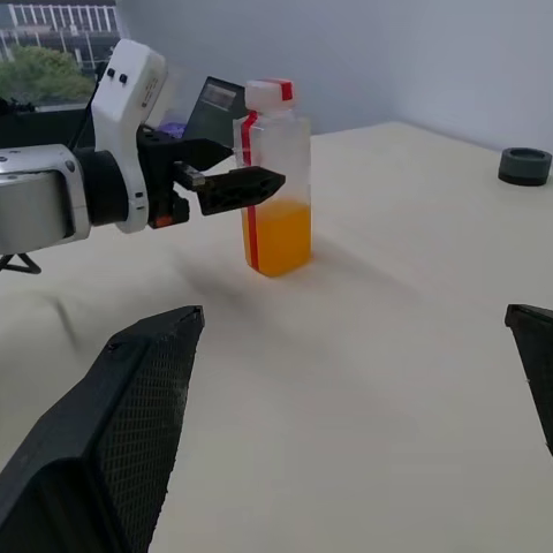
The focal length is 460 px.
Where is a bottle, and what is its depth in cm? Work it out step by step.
Location: (281, 237)
Edges: (270, 80), (274, 275)
Apparent size = √((274 - 270)² + (275 - 80)²) = 195 px
Real size ≈ 15.7 cm
Distance from the camera = focal length × real size / apparent size = 460 × 15.7 / 195 = 37.0 cm
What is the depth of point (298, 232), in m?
0.395
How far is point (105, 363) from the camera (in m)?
0.070
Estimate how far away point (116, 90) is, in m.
0.275
